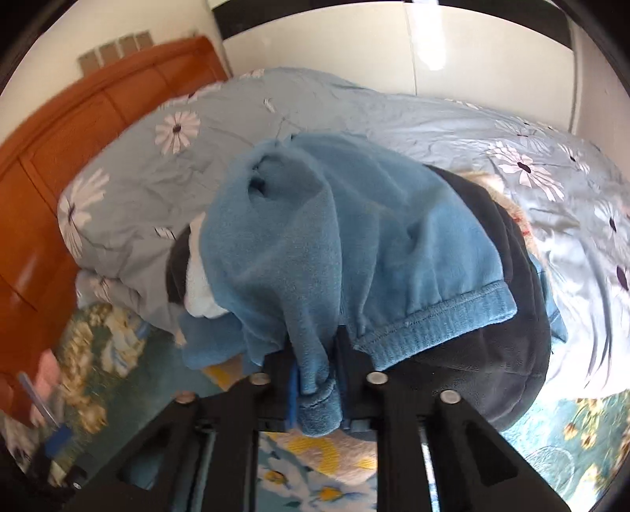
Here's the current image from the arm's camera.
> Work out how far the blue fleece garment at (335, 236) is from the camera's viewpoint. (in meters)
0.115 meters
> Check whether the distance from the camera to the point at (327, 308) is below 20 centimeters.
Yep
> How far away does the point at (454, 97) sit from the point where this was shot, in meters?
0.763 meters
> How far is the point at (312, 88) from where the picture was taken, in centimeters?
60.6 centimeters
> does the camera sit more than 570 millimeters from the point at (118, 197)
Nope
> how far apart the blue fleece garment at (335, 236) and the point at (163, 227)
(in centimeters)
35.1 centimeters
